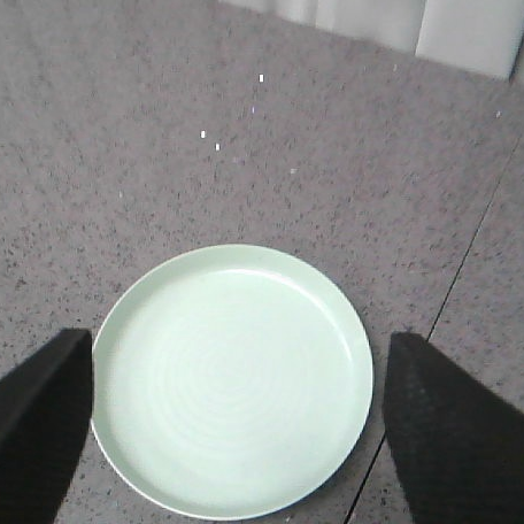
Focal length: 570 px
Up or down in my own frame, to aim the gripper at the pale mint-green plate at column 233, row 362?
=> Down.
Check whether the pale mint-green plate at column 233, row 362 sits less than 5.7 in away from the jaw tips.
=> No.
